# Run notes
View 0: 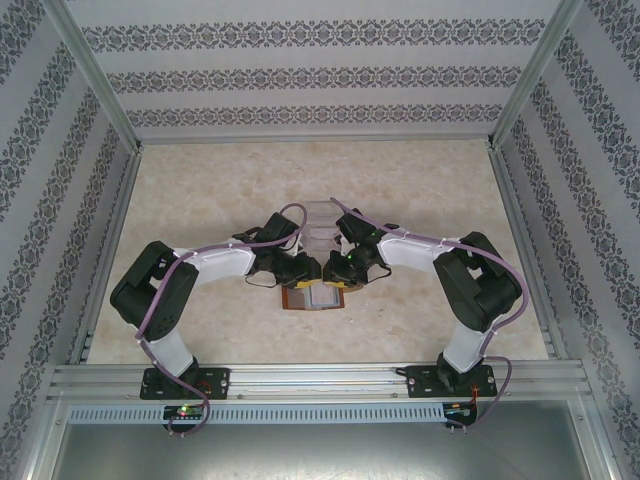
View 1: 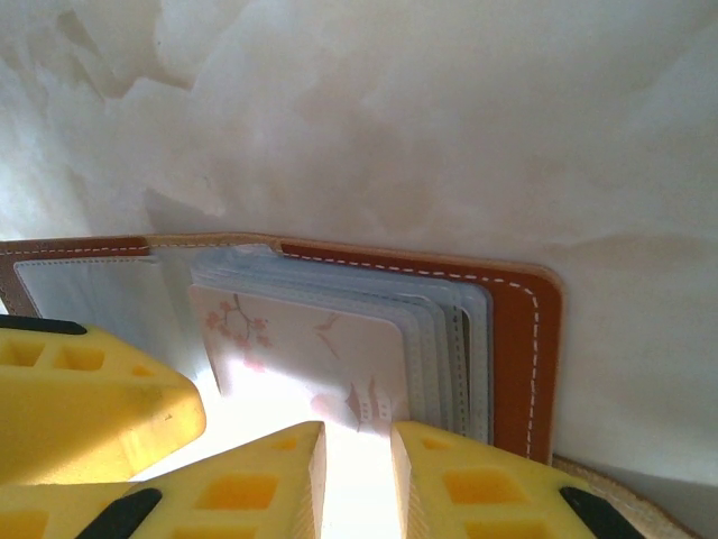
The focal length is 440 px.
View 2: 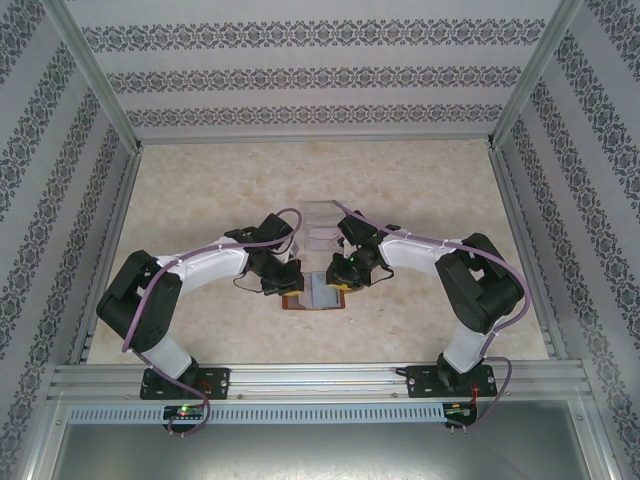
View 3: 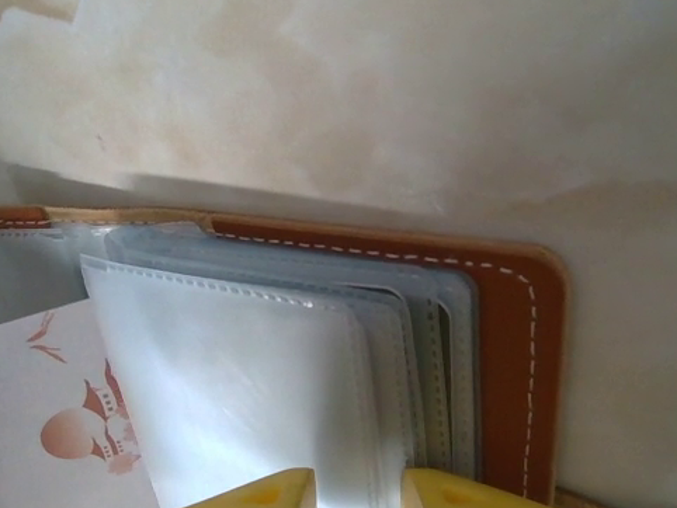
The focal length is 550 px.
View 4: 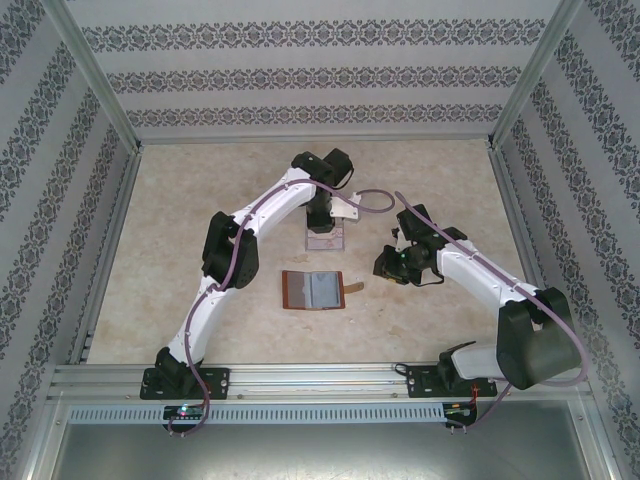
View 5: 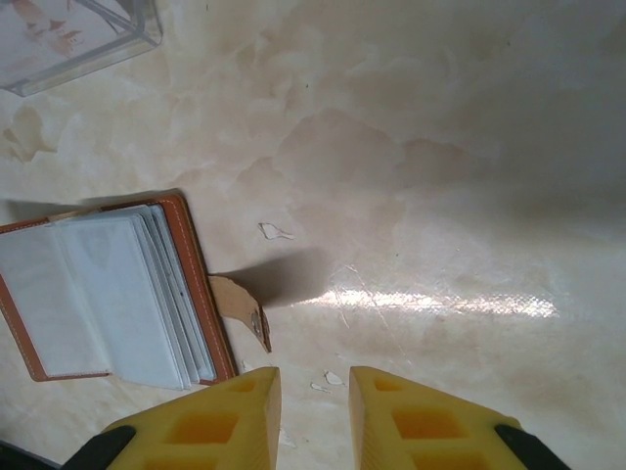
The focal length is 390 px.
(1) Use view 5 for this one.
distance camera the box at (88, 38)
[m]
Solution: 0.164 m
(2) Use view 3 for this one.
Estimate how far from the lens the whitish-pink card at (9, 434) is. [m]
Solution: 0.108 m
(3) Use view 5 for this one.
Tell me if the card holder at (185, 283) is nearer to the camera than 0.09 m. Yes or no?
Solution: No
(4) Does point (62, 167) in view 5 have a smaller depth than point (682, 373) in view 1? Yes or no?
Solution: No
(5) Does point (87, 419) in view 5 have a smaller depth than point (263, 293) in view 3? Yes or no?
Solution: No
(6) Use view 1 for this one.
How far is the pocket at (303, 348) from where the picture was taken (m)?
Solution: 0.091 m
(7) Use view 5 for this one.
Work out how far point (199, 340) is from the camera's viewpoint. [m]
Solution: 0.195 m
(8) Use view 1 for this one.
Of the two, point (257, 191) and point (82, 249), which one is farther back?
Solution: Point (82, 249)
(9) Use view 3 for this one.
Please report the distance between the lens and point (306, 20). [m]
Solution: 0.075 m
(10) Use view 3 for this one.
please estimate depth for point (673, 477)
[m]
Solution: 0.073 m
